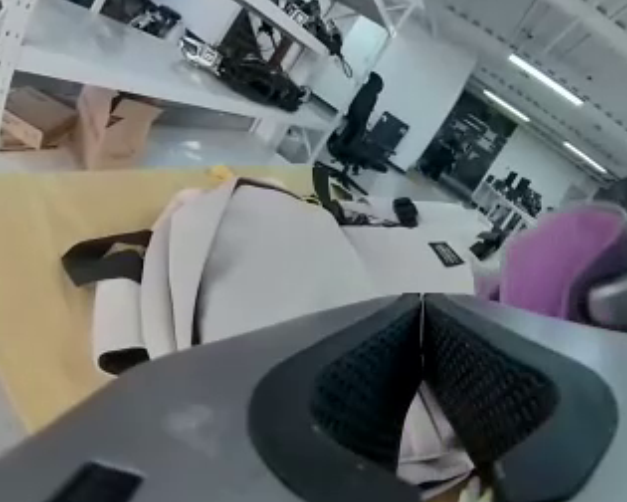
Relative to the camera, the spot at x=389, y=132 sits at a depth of 4761 mm.
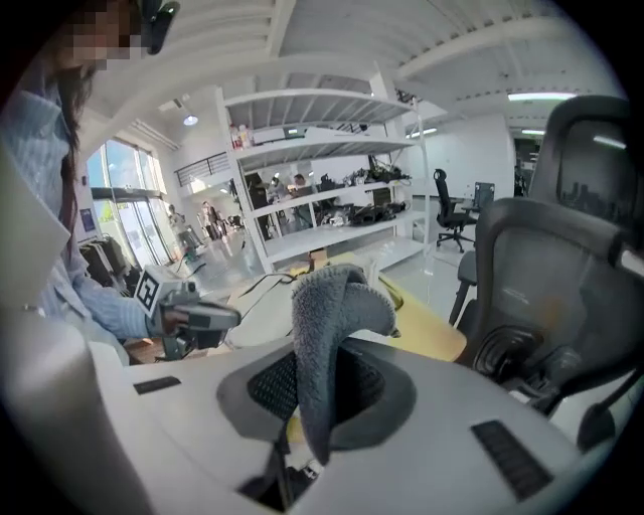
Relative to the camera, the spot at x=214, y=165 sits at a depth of 4749 mm.
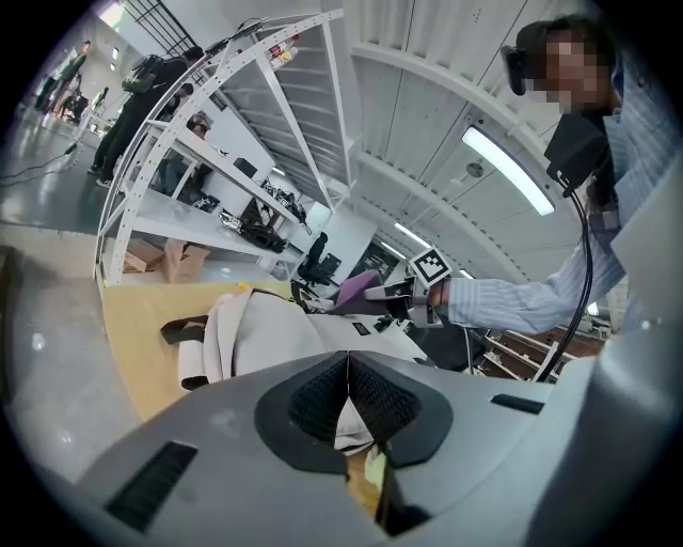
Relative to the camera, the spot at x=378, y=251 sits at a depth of 4919 mm.
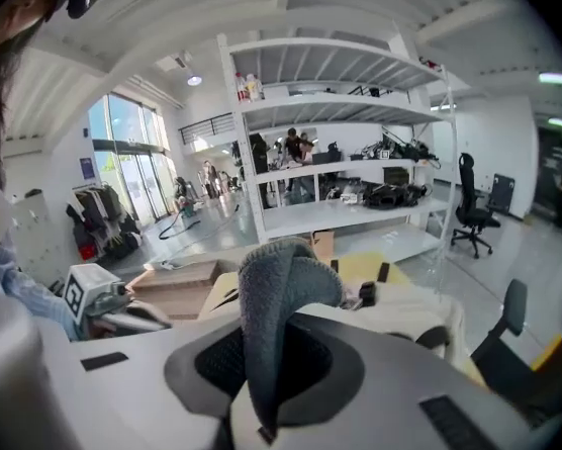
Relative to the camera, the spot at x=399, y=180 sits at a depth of 3574 mm.
